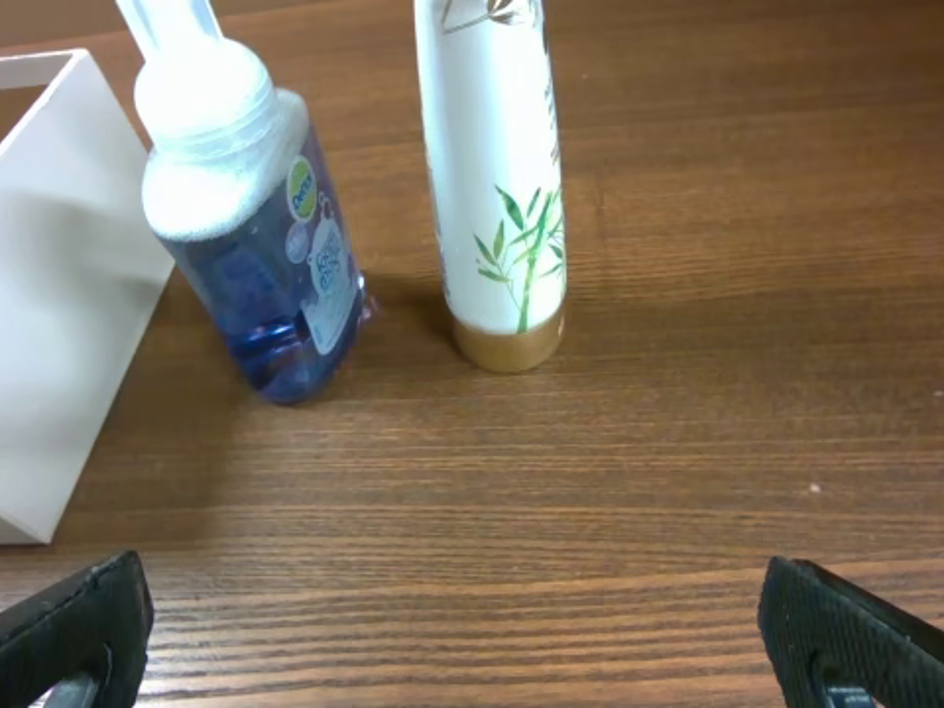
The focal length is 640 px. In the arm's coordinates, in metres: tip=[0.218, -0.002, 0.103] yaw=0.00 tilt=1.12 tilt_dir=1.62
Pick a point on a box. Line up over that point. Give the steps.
Box: at (12, 264)
Spot straight below the gripper: below the image
Error right in the image ≈ -0.171 m
Error up in the image ≈ 0.133 m
Image right, in the arm's axes = (cos(yaw), sin(yaw)) = (cos(0.00), sin(0.00)) = (1.000, 0.000)
Image up, in the arm's axes = (-sin(yaw), cos(yaw)) = (0.000, 1.000)
Move = error right × image right + error up × image up = -0.171 × (1.000, 0.000) + 0.133 × (0.000, 1.000) = (-0.171, 0.133) m
Goal = tip + move = (0.218, -0.002) + (-0.171, 0.133) = (0.047, 0.131) m
Length of the move = √((-0.171)² + 0.133²) = 0.217 m
Lined up already (within 0.02 m)? 0.217 ≥ 0.02, so no
